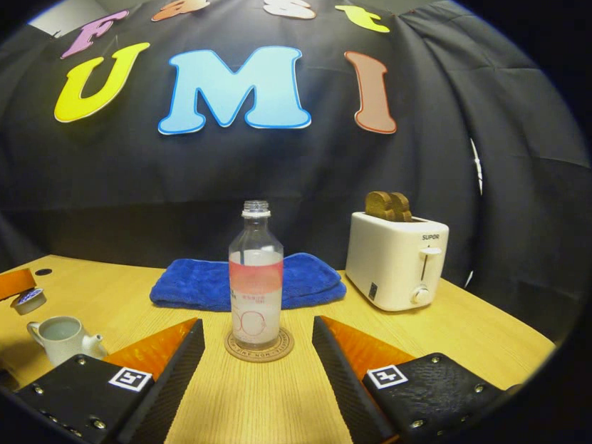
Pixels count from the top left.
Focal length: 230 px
### nearer the camera? the surface at (417, 195) or the surface at (285, 110)
A. the surface at (417, 195)
B. the surface at (285, 110)
B.

### What depth does the camera see the surface at (256, 378) at?
A. 0.368 m
B. 0.718 m
C. 0.188 m
D. 1.402 m
C.

### Determine the distance from the surface at (417, 195) to the surface at (256, 378).
A. 1.347 m
B. 0.627 m
B.

### How much farther off is the surface at (87, 151) than the surface at (403, 244)?
A. 0.065 m
B. 0.038 m
C. 0.113 m
D. 0.196 m
A.

### What's the distance from my viewpoint to the surface at (347, 114)?
A. 0.514 m
B. 0.310 m
A.

